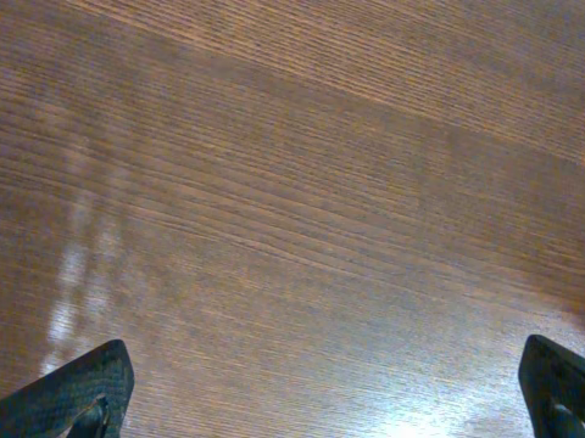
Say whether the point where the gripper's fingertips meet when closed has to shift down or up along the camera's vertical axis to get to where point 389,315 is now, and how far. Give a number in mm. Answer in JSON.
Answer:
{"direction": "down", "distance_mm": 28}

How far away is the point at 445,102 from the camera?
227mm

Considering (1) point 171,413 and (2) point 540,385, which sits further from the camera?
(1) point 171,413

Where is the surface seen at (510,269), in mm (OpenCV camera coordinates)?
(140, 33, 242)

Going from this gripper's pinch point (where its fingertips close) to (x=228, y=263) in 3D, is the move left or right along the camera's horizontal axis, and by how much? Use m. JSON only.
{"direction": "left", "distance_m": 0.046}

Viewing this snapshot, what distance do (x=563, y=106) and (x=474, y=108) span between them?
56mm

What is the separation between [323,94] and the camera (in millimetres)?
228

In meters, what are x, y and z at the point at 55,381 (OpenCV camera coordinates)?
(-0.043, 0.030, 0.076)

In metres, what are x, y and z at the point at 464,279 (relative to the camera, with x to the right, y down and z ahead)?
(0.110, 0.039, 0.243)

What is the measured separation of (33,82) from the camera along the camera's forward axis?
0.231 metres

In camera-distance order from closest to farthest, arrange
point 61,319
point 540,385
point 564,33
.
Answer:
point 540,385 → point 564,33 → point 61,319

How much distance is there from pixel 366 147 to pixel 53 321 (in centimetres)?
21.7

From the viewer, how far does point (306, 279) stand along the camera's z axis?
0.805 ft

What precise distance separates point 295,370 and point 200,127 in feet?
0.529

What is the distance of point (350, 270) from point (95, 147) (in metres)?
0.165

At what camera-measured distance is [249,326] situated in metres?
0.251

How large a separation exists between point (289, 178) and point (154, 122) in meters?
0.083

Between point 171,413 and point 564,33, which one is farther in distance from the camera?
point 171,413

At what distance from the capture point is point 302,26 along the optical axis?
8.75 inches

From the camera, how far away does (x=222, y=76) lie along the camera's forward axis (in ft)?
0.747

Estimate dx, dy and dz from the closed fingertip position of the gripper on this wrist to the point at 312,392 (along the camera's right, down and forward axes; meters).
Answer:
(0.006, 0.079, 0.162)

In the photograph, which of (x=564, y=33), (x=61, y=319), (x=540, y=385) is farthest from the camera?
(x=61, y=319)

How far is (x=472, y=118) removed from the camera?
0.228 metres

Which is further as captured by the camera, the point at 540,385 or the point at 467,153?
the point at 467,153

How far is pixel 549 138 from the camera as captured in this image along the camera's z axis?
8.98 inches

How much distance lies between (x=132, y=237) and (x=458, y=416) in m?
0.242

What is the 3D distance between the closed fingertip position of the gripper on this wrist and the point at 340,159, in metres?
0.156
